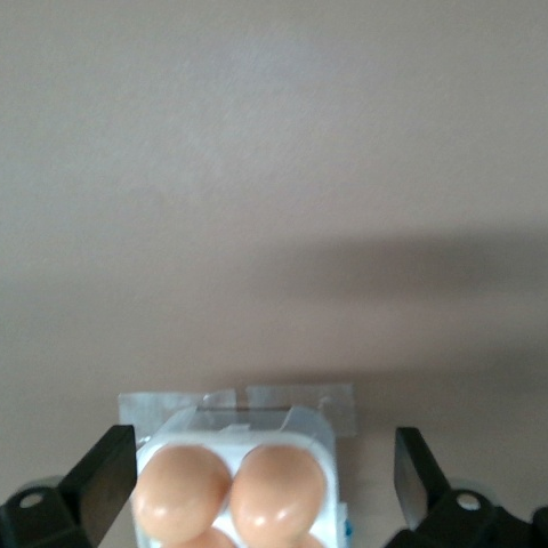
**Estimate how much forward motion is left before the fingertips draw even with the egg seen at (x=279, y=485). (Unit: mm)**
Roughly 20 mm ahead of the tips.

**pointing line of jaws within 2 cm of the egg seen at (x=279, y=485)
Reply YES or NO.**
NO

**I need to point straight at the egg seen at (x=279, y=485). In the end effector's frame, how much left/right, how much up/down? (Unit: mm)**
Go 3 mm right and 32 mm down.

